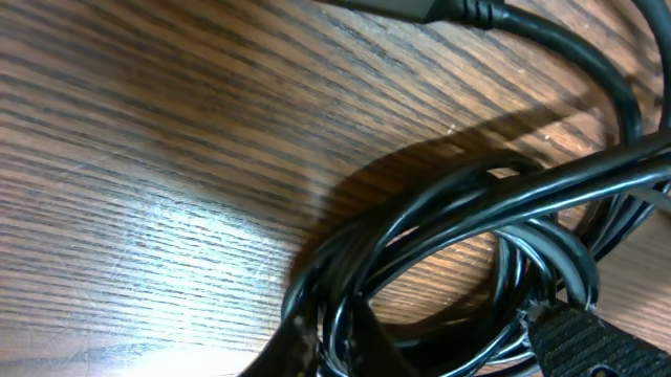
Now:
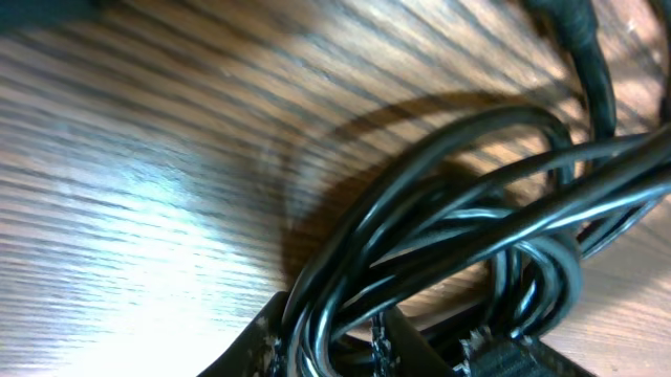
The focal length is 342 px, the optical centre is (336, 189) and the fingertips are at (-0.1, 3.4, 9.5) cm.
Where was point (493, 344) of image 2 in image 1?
[552, 311]
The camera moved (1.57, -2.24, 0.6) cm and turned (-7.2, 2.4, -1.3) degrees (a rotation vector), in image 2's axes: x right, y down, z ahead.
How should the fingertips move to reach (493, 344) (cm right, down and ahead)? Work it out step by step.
Same point in image 1: (552, 311)
Lens distortion: small
Without the rotation = (552, 311) rotated by (7.2, -2.4, 1.3) degrees = (523, 266)
Disparity in y = 266 − 344 = -78 px
Pixels from centre = 266 − 189 = 77 px
Depth = (focal length × move down − pixels from centre × move ahead) / disparity = (342 × (-2.24) − 77 × 0.6) / (-78) = (-766.08 − 46.2) / (-78) = -812.28 / (-78) = 10.4 cm
Right of the camera = (x − centre x) × depth / focal length = (493 − 336) × 10.4 / 342 = 4.8 cm
Down from the camera = (y − centre y) × depth / focal length = (344 − 189) × 10.4 / 342 = 4.7 cm
From the fingertips = (right, down, depth) − fingertips = (4.8, 4.7, 10.4) − (-0.1, 3.4, 9.5) = (4.9, 1.3, 0.9) cm
Between the fingers? maybe
